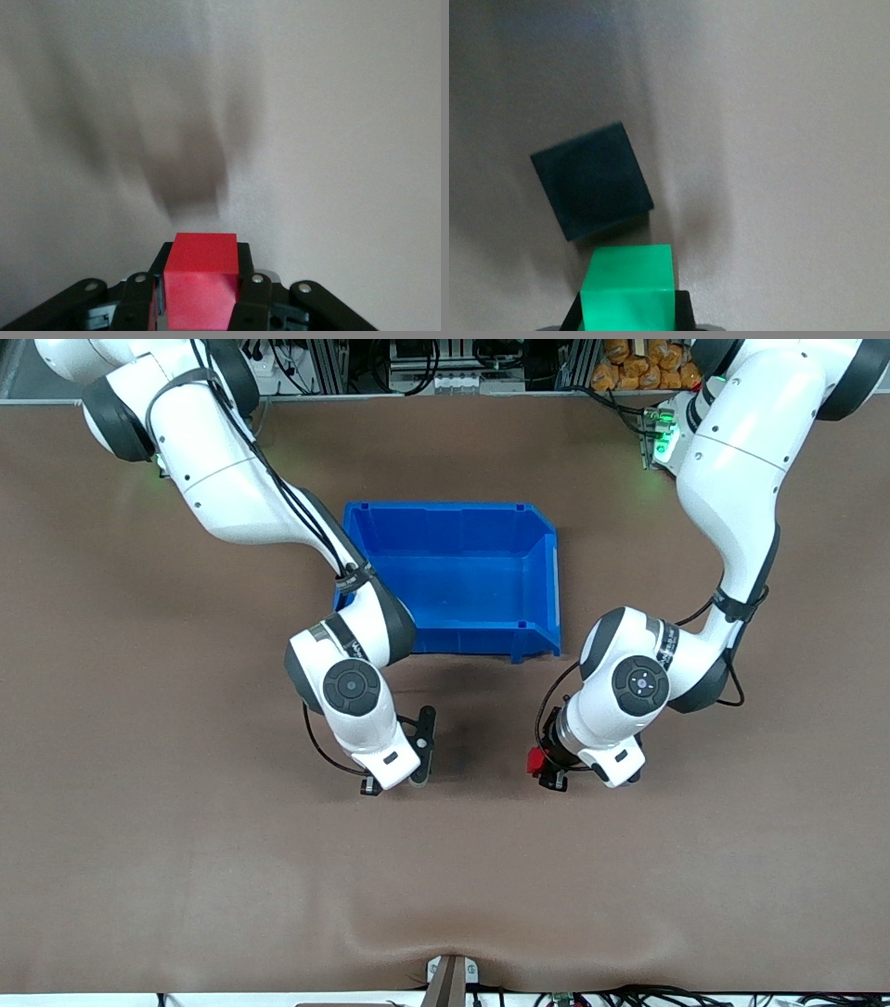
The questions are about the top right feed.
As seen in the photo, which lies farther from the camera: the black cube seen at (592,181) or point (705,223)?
That would be point (705,223).
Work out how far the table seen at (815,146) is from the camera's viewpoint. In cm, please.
Looks like 16.8 centimetres.
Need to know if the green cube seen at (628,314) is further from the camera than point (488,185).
no
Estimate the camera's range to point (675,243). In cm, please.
16.3 centimetres from the camera.
